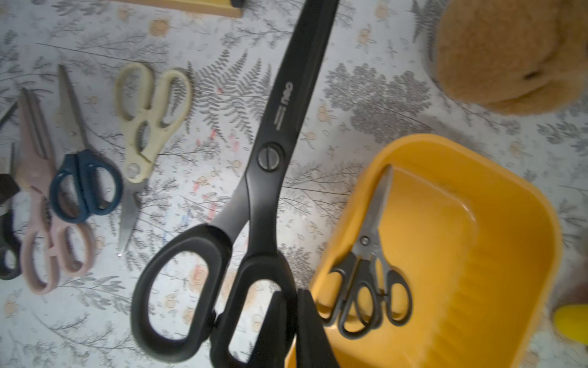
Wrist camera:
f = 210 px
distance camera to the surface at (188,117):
23 cm
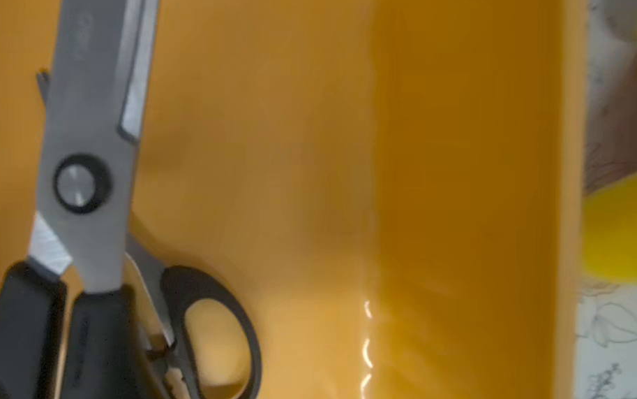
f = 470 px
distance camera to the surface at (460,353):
15 cm
